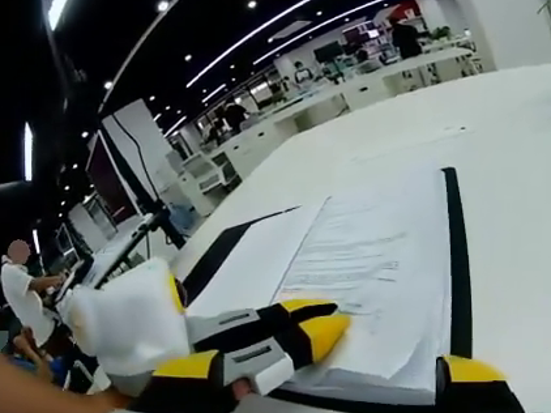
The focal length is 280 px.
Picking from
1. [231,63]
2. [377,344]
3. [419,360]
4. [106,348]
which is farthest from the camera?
[231,63]

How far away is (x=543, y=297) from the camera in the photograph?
4.50 inches

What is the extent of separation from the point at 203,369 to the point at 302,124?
327.9 centimetres

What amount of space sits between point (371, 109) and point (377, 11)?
613.0 centimetres

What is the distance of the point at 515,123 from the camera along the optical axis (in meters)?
0.323

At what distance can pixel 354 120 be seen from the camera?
34.70 inches

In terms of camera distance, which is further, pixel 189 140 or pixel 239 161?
pixel 189 140

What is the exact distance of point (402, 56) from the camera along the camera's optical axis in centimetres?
356.9

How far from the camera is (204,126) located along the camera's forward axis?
5726mm

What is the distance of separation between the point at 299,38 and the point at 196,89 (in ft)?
8.459

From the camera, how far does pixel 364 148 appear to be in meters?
0.576

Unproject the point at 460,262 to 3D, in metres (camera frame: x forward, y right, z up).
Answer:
(0.190, 0.154, -0.044)

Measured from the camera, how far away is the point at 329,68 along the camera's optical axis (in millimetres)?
5163

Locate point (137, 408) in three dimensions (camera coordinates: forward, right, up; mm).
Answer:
(84, -64, -81)

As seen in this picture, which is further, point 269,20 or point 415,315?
point 269,20

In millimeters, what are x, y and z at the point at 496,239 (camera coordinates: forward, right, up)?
(184, 192, -24)

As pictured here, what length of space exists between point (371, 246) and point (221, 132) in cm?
540.0

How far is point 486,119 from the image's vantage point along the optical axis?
39.1 centimetres

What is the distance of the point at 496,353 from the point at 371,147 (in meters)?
0.503

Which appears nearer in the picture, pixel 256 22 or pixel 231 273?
pixel 231 273

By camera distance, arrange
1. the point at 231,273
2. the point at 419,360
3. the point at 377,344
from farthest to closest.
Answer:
the point at 231,273 > the point at 377,344 > the point at 419,360

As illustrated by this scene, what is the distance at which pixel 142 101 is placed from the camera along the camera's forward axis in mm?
4615

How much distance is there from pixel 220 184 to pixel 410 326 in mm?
3365
